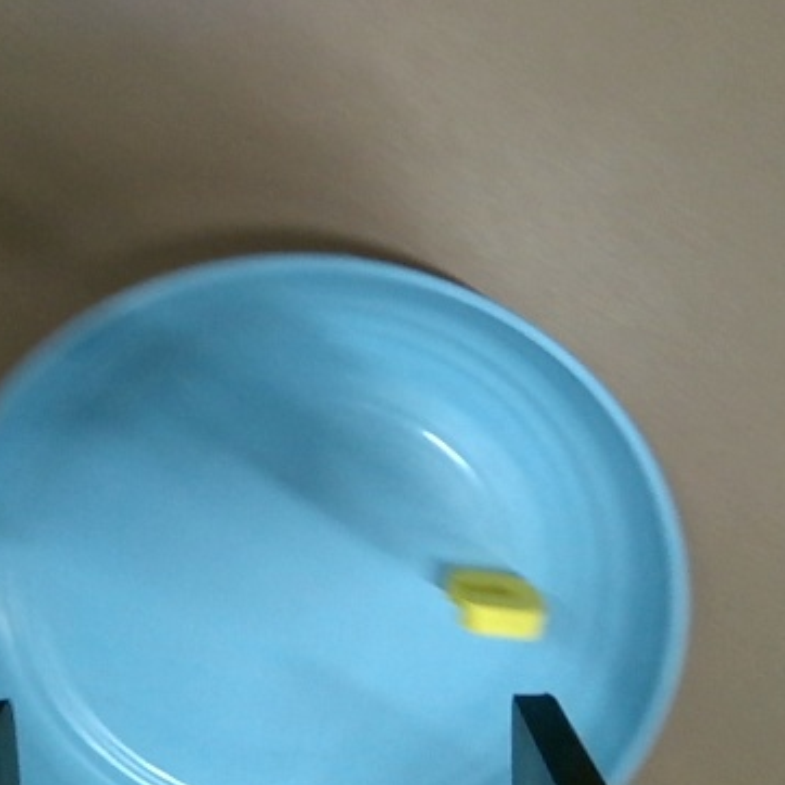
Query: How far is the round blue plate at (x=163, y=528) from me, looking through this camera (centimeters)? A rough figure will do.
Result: About 23 centimeters
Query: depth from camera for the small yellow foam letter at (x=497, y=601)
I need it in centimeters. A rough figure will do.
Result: About 22 centimeters
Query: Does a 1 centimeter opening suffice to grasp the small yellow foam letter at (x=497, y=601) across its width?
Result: No
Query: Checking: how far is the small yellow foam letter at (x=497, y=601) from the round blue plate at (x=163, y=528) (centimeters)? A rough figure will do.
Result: About 9 centimeters
